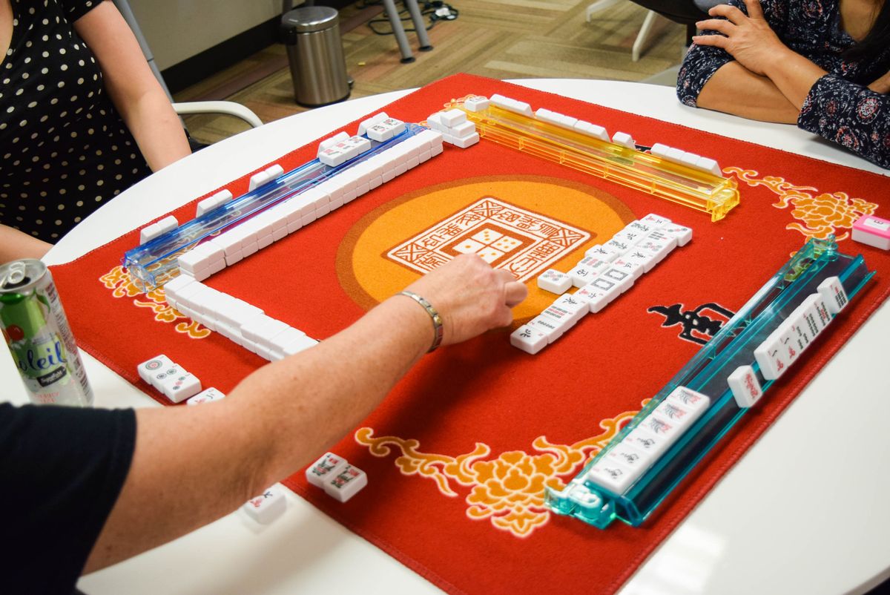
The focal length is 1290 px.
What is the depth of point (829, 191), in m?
2.013
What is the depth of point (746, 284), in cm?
180.4
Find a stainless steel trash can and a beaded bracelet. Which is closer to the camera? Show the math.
Stainless steel trash can: at (315, 56), depth ≈ 427.7 cm
Beaded bracelet: at (432, 316), depth ≈ 166.1 cm
Compare the depths: 166.1 < 427.7
Closer to the camera: beaded bracelet
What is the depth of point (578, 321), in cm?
177.0
